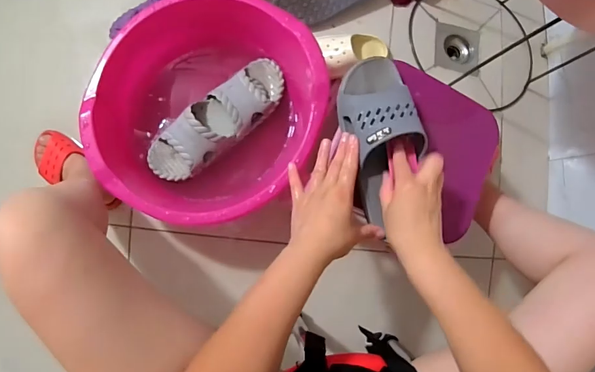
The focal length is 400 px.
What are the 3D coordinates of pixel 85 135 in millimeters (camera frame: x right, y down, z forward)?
(-347, -84, 587)

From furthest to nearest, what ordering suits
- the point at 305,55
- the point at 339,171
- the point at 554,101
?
1. the point at 554,101
2. the point at 305,55
3. the point at 339,171

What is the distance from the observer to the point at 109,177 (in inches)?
23.06

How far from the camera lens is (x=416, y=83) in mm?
572

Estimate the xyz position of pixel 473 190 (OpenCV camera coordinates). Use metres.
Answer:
(0.266, 0.005, 0.569)

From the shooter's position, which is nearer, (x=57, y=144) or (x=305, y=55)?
(x=305, y=55)

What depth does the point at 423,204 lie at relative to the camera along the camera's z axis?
448 millimetres

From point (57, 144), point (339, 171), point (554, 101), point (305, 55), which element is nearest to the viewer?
point (339, 171)

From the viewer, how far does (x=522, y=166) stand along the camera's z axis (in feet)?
2.933

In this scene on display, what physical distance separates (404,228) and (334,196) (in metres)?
0.093

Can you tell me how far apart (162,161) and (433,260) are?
0.517 meters

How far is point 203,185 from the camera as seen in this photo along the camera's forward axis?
733mm

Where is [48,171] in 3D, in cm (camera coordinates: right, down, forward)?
(-51.6, -3.6, 71.2)

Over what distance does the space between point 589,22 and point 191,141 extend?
0.649m

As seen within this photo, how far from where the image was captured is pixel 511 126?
2.979 ft

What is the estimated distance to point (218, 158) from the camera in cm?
74.9

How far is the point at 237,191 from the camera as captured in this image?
72.4 cm

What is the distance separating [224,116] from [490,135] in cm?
45.5

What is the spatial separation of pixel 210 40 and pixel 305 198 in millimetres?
443

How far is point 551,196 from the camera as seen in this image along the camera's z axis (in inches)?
34.72

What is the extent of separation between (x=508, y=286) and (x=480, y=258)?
0.319ft

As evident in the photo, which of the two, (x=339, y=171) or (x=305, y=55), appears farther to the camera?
(x=305, y=55)
